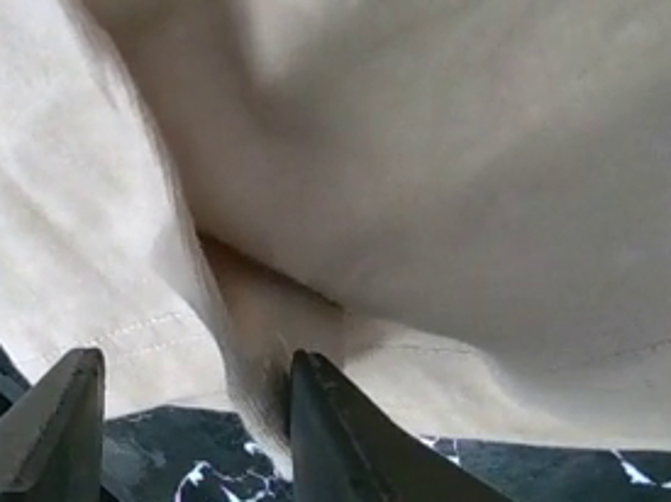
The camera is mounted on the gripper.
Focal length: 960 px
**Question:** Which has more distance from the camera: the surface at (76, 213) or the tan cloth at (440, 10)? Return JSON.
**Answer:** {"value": "surface at (76, 213)"}

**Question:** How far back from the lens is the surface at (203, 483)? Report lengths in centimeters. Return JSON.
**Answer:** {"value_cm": 25}

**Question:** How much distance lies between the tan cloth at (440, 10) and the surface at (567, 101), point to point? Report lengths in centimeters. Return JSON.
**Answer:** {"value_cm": 2}

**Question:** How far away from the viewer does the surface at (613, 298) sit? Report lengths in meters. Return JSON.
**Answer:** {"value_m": 0.14}

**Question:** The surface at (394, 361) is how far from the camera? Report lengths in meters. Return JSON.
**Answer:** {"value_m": 0.17}

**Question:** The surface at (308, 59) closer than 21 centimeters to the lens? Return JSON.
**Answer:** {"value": true}

